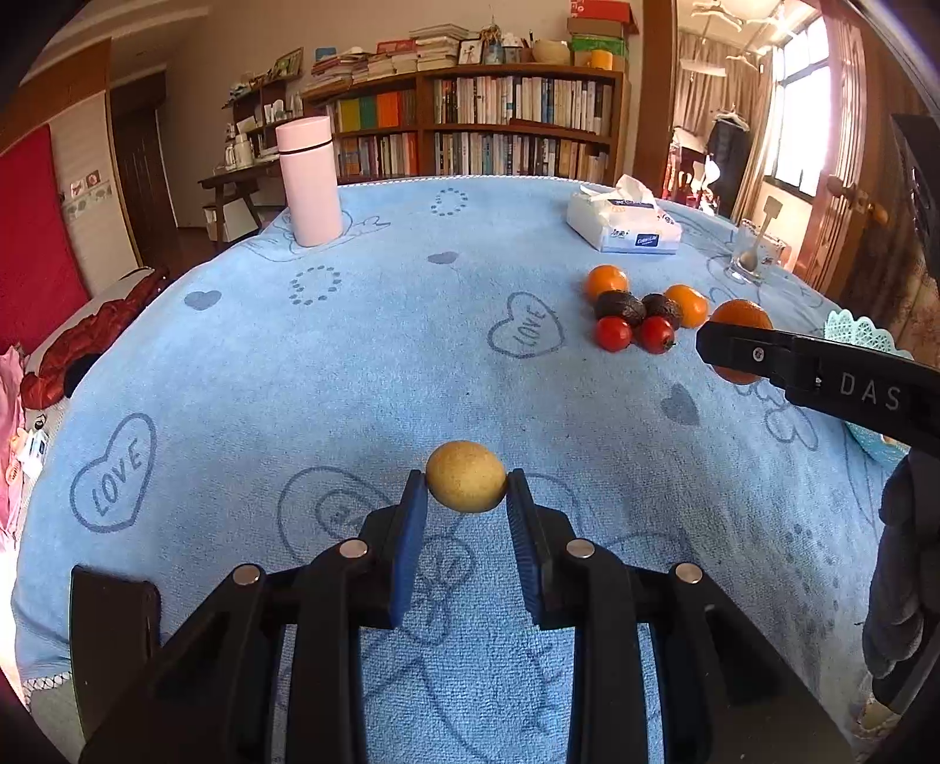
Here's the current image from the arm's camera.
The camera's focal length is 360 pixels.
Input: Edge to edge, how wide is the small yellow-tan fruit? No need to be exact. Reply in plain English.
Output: Roughly 27 mm.
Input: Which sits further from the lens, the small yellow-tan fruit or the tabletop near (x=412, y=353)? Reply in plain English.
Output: The farther one is the tabletop.
